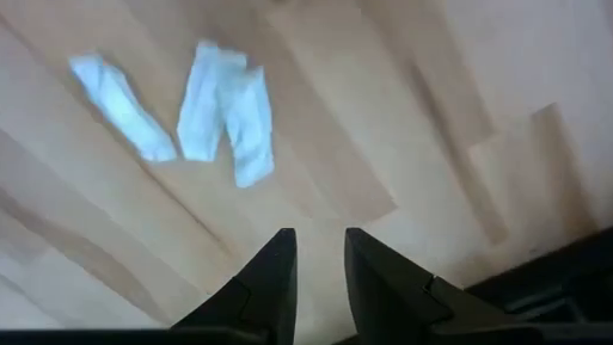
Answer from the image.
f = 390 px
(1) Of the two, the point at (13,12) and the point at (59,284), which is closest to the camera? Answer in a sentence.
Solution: That's the point at (13,12).
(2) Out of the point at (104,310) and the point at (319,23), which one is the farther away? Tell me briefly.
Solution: The point at (104,310).
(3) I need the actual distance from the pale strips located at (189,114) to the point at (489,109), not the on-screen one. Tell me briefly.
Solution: Approximately 13.8 cm.
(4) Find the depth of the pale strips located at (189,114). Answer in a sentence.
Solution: The depth is 17.7 cm.
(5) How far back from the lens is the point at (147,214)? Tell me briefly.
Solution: Around 20.9 cm.
